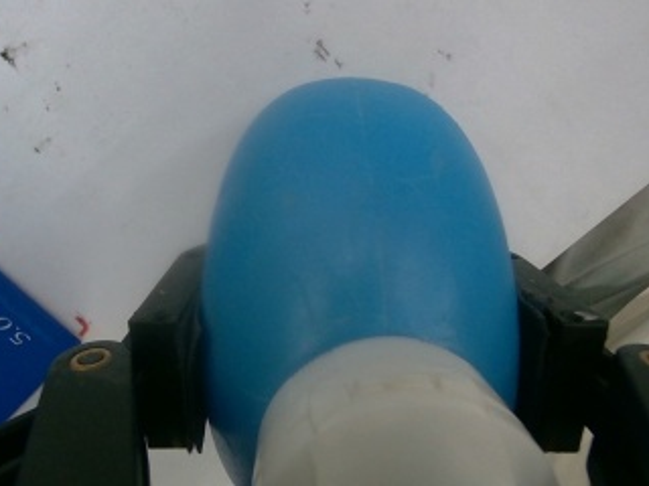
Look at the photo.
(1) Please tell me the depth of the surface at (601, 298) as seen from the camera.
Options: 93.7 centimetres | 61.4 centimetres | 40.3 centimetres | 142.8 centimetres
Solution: 40.3 centimetres
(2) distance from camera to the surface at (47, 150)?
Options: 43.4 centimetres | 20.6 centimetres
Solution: 20.6 centimetres
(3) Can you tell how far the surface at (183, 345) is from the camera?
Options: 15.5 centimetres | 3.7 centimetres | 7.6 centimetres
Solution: 7.6 centimetres
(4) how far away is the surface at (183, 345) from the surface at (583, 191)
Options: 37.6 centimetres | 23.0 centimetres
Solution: 23.0 centimetres
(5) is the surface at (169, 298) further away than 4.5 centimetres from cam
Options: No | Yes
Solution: Yes
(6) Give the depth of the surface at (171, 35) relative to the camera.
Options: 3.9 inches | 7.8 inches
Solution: 7.8 inches
